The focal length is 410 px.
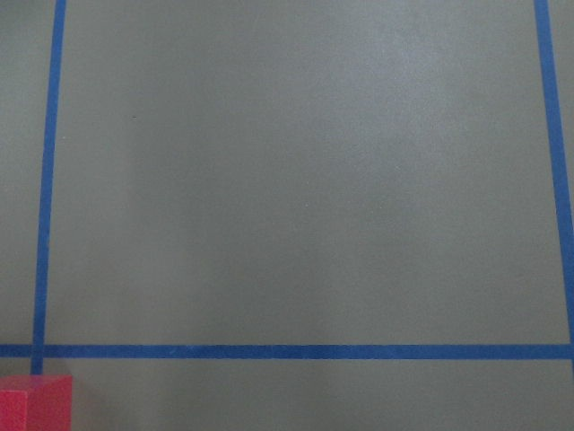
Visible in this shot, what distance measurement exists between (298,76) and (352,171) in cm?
8.9

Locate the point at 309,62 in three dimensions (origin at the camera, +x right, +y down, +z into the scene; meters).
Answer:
(0.018, -0.122, 0.333)

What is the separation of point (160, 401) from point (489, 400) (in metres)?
0.233

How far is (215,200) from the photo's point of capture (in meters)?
0.325

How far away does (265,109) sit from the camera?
33.2 cm

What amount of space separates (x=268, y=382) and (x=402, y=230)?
14.8cm

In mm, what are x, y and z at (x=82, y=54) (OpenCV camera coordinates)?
(-176, -138, 356)

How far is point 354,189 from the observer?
1.032 feet

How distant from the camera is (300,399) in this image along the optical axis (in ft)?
0.972

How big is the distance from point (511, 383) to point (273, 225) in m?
0.200

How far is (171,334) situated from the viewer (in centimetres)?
31.3

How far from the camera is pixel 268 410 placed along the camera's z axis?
0.297 meters

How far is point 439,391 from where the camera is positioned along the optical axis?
0.287 metres

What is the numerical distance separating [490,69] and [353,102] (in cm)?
10.6

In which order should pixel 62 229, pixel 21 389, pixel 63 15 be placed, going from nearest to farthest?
1. pixel 21 389
2. pixel 62 229
3. pixel 63 15

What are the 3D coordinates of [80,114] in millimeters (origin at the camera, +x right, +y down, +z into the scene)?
(-174, -84, 348)

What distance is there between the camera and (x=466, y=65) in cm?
31.9

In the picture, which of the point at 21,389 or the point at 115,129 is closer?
the point at 21,389

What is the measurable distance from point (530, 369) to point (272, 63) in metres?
0.296

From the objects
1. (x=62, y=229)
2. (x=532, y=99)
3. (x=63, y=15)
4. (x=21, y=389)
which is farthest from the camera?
(x=63, y=15)

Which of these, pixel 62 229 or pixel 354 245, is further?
pixel 62 229

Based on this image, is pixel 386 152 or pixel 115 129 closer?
pixel 386 152

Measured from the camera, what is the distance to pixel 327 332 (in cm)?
30.1
